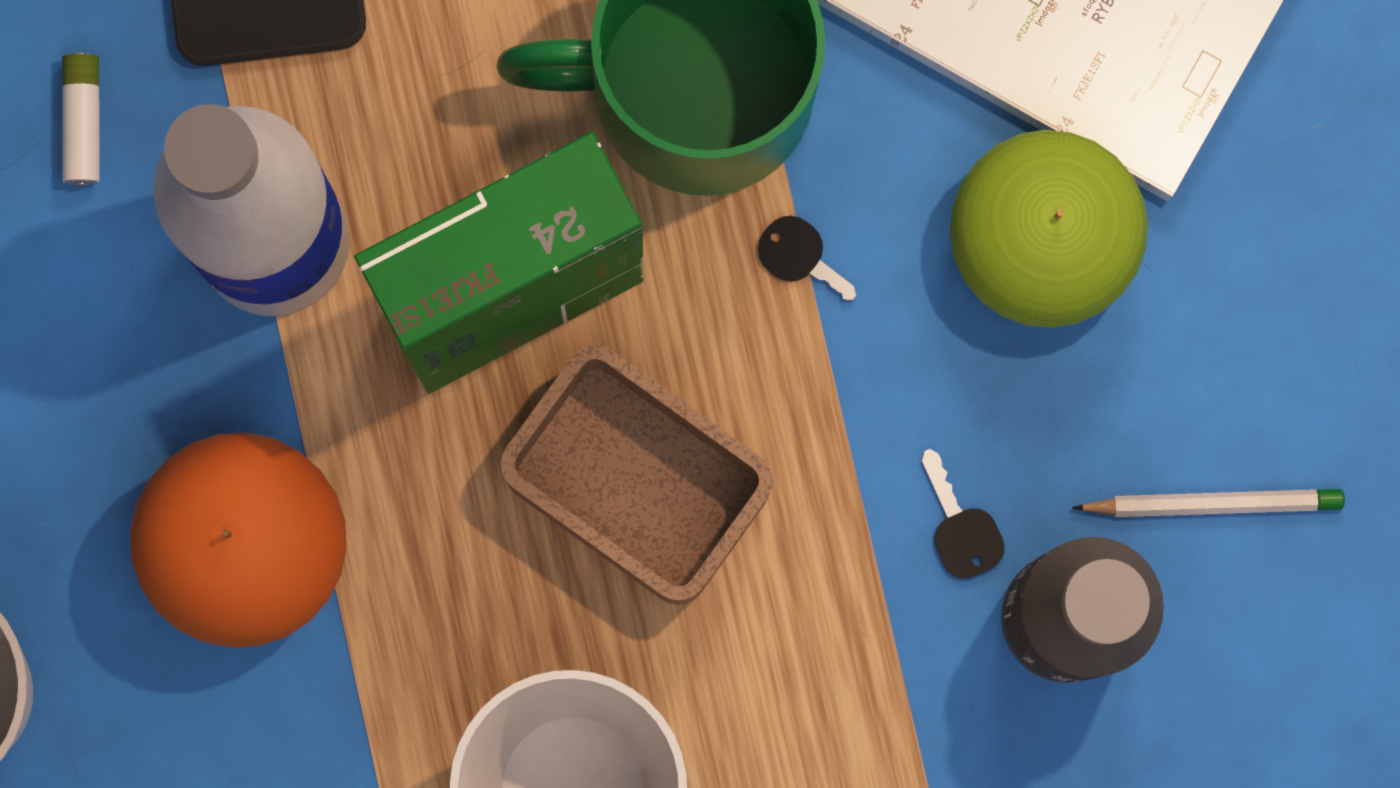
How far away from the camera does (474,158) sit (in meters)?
1.584

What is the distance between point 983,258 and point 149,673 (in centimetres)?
36.0

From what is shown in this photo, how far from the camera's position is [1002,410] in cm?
157.8

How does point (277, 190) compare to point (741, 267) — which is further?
point (741, 267)

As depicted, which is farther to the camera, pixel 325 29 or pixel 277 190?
pixel 325 29

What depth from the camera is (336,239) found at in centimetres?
152.4

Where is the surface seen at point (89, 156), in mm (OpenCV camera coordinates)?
(-238, -92, 1570)

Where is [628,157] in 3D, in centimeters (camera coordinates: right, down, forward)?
(-2.8, -9.2, 156.5)

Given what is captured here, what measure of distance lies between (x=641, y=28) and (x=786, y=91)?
62 millimetres

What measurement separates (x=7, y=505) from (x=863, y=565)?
0.334 meters

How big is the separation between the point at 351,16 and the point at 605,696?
29.2 centimetres

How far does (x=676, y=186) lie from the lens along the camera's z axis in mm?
1570

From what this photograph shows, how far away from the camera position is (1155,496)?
1.570 m

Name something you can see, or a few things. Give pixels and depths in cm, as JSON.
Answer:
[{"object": "mug", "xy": [690, 84], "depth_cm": 158.4}, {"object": "battery", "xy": [80, 119], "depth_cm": 157.0}]

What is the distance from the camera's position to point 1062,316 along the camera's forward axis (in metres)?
1.534

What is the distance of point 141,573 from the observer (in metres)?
1.513

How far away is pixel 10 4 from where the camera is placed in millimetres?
1589
